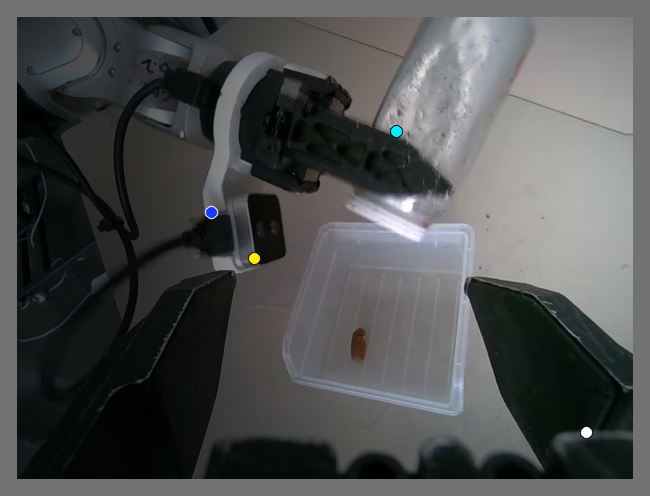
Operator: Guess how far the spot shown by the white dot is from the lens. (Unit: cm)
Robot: 6.3 centimetres
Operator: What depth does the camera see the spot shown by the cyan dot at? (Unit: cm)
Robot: 16.1 centimetres
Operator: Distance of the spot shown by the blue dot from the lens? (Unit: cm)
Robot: 19.3 centimetres
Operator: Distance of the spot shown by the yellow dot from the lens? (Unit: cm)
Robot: 19.0 centimetres
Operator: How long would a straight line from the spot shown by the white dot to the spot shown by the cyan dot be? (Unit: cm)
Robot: 12.7 centimetres
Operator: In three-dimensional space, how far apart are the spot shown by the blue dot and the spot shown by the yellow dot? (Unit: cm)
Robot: 3.2 centimetres
